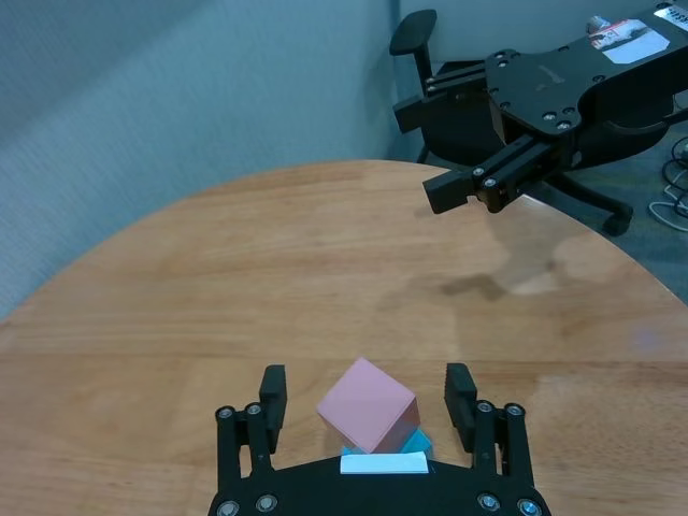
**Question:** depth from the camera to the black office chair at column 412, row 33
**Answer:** about 102.8 centimeters

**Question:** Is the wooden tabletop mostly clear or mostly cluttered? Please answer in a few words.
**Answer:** Mostly clear.

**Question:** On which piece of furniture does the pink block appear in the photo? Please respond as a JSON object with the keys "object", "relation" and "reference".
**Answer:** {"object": "pink block", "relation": "above", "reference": "wooden table"}

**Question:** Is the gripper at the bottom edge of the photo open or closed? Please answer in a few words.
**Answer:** It is open.

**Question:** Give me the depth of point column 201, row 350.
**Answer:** about 32.3 centimeters

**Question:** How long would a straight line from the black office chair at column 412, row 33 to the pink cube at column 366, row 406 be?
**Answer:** about 107.3 centimeters

